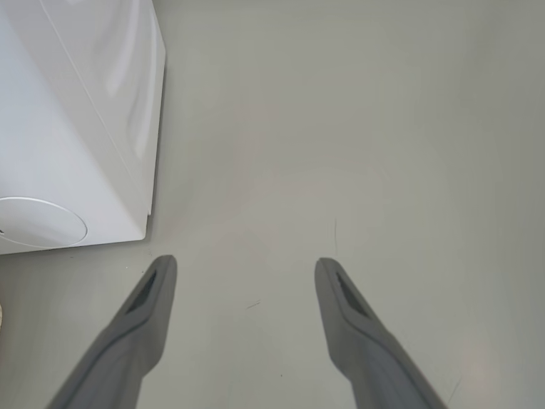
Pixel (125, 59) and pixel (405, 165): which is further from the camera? Pixel (405, 165).
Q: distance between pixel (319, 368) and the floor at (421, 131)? 35.1 centimeters.
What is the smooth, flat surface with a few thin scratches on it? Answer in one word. Floor
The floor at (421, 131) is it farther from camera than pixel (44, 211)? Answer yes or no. Yes.
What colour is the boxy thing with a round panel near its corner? It is white.
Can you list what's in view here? There is a white boxy appliance with a round panel, a smooth grey floor, two grey gripper fingers and a sliver of something pale at the left edge.
